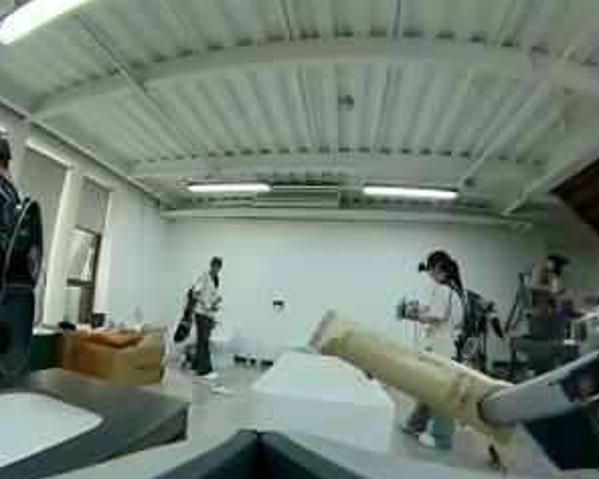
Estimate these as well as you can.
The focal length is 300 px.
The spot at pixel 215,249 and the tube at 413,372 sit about 5.23 m from each other.
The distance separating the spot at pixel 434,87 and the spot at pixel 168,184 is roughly 4.02 m.
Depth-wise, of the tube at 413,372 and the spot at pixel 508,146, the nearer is the tube at 413,372.
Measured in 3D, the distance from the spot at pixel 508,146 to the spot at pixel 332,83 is 2.20 m.
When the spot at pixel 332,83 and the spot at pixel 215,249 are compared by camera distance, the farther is the spot at pixel 215,249.
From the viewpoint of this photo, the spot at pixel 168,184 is 4.79 m away.
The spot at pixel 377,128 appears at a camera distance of 3.32 m.
